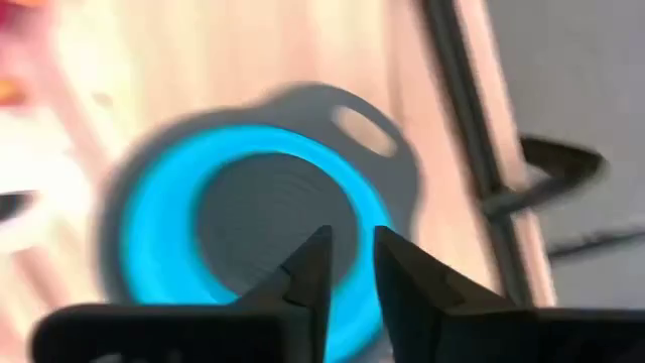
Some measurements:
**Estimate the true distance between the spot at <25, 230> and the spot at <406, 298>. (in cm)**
44.1 cm.

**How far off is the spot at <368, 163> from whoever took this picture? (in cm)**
17.5 cm.

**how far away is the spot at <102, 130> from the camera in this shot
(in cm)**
31.8 cm.

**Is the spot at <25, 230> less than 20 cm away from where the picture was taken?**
No.

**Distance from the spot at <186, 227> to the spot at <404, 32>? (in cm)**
22.2 cm.

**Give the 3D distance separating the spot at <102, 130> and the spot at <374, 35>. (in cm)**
27.2 cm.

